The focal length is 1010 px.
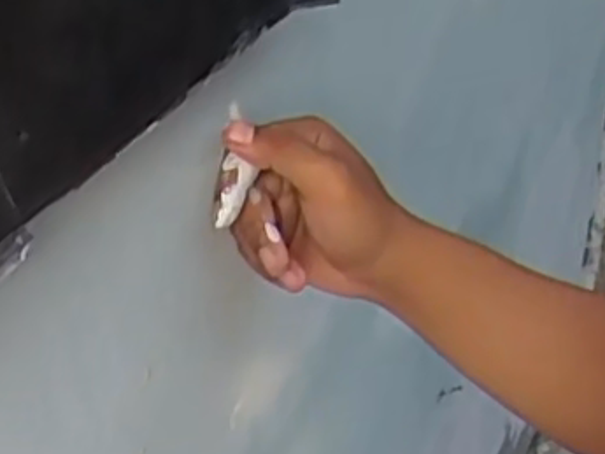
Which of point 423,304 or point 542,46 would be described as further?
point 542,46

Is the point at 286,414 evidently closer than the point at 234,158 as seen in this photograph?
No

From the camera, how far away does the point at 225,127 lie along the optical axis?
50.8 centimetres

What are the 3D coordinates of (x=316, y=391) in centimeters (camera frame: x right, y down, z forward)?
(1.1, 12.2, 74.4)

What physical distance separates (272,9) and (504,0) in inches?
31.66

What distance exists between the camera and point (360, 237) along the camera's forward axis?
52.1 centimetres

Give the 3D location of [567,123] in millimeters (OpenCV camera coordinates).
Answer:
(427, -167, 1603)

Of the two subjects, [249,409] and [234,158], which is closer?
[234,158]

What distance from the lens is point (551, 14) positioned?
1382 millimetres

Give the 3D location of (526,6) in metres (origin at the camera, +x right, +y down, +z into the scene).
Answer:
(0.293, -0.288, 1.304)

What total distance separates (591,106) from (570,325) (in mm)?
1185

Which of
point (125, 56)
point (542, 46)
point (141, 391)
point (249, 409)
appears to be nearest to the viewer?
point (125, 56)

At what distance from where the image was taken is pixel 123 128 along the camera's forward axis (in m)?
0.39

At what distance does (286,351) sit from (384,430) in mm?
321

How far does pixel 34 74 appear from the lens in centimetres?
33.7

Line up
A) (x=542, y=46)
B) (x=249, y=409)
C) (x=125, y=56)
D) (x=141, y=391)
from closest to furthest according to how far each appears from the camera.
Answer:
(x=125, y=56), (x=141, y=391), (x=249, y=409), (x=542, y=46)

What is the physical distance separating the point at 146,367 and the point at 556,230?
1378mm

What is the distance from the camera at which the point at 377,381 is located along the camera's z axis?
0.90 meters

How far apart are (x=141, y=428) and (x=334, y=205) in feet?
0.50

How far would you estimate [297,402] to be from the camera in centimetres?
71.4

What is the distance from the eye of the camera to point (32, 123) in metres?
0.34

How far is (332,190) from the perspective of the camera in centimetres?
50.8

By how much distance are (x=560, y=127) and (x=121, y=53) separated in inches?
51.53
